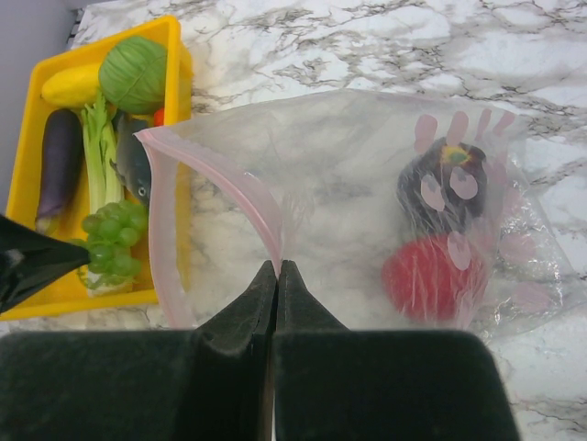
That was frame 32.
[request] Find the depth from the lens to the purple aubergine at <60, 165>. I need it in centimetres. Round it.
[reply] Roughly 49 cm
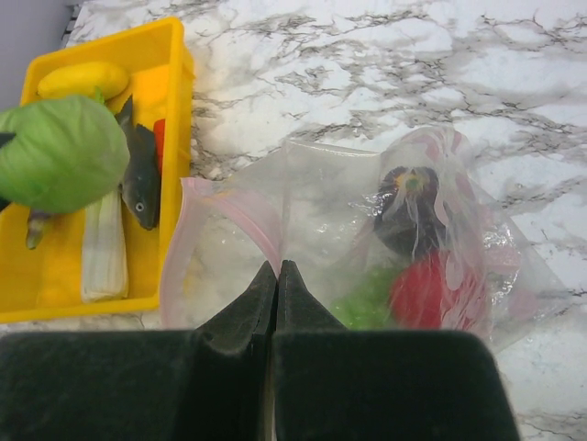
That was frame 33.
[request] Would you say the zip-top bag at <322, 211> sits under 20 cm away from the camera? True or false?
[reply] False
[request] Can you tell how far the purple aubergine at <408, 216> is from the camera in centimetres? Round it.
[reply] Roughly 38 cm
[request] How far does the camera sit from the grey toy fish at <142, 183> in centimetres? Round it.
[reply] Roughly 42 cm
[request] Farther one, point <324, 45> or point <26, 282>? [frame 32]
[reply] Point <324, 45>
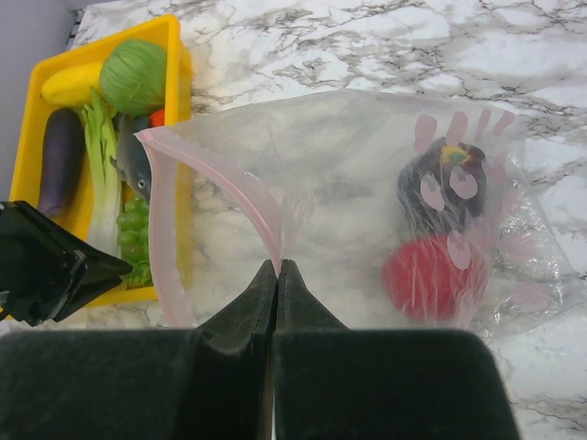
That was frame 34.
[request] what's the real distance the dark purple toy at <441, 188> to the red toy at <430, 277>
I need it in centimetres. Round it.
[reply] Roughly 9 cm
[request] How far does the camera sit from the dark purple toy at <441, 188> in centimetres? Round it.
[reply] Roughly 35 cm
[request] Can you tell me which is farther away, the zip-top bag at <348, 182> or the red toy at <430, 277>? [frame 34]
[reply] The zip-top bag
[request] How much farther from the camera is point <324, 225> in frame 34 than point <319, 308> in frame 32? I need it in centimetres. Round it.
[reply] 29 cm
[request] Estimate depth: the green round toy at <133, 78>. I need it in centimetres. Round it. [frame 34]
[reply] Roughly 43 cm
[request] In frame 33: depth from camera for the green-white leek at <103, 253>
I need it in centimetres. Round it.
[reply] Roughly 41 cm
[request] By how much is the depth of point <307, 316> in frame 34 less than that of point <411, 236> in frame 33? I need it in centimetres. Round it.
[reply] 29 cm
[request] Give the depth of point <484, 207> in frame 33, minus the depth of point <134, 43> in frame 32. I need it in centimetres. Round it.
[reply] -8 cm
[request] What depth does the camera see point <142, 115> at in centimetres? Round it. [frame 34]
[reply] Roughly 47 cm
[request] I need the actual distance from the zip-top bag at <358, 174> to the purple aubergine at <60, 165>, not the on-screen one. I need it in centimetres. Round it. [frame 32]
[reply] Roughly 40 cm
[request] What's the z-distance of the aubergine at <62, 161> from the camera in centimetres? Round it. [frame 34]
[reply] Roughly 49 cm
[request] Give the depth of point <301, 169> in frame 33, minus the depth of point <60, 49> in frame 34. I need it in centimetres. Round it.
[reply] -23 cm
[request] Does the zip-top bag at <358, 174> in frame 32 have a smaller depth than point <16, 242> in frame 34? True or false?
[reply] False
